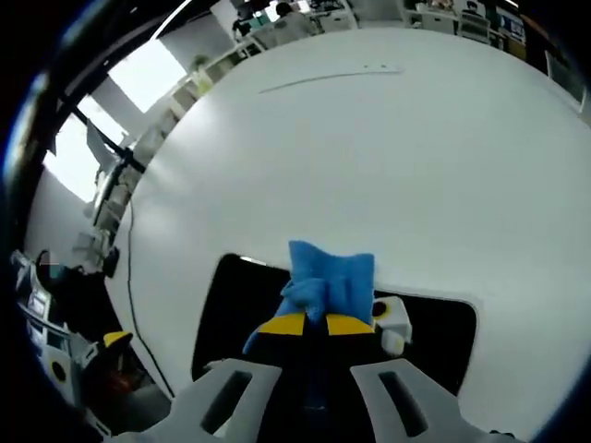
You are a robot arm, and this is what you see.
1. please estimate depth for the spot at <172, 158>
That's 39 cm.
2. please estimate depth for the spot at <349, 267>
That's 12 cm.
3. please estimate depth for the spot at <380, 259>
That's 13 cm.
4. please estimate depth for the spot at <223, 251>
That's 19 cm.
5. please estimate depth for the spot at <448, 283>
That's 11 cm.
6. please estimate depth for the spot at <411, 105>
That's 19 cm.
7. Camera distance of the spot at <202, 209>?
I'd estimate 24 cm.
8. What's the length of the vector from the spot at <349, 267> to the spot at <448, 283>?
It's about 8 cm.
